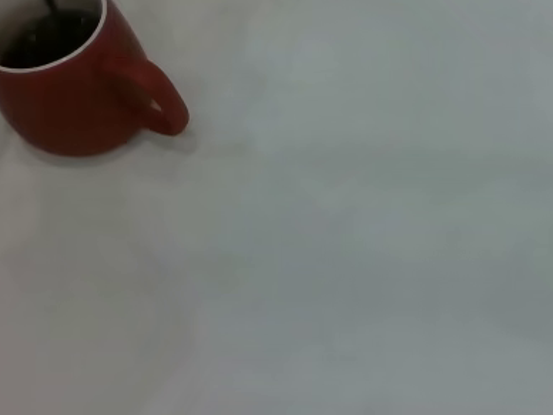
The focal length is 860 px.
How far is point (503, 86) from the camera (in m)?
0.600
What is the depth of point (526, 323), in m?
0.513
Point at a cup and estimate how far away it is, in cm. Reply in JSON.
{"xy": [79, 104], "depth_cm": 53.0}
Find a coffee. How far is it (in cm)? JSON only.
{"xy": [53, 36], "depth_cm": 56.3}
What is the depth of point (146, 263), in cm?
53.6
